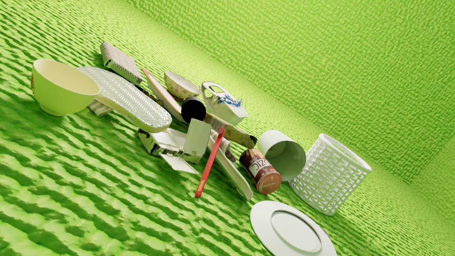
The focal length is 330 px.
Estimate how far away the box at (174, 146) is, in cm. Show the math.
Edge pixels: (137, 133), (210, 133)
Actual size parallel to the image plane ≈ 16.0 cm
Size in the image = 210 - 137 = 73 px
Distance = focal length · actual size / size in the image = 330 · 16.0 / 73 = 72.3 cm
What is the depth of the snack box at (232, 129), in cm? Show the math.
Edge pixels: (204, 118), (255, 145)
Actual size parallel to the image plane ≈ 16.5 cm
Size in the image = √((255 - 204)² + (145 - 118)²) = 58 px
Distance = focal length · actual size / size in the image = 330 · 16.5 / 58 = 93.9 cm
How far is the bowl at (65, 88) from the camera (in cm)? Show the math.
Edge pixels: (30, 87), (99, 88)
Actual size parallel to the image plane ≈ 12.8 cm
Size in the image = √((99 - 30)² + (88 - 87)²) = 69 px
Distance = focal length · actual size / size in the image = 330 · 12.8 / 69 = 61.2 cm
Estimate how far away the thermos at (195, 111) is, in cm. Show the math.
Edge pixels: (189, 96), (189, 123)
Actual size parallel to the image plane ≈ 7.5 cm
Size in the image = 123 - 96 = 27 px
Distance = focal length · actual size / size in the image = 330 · 7.5 / 27 = 91.7 cm
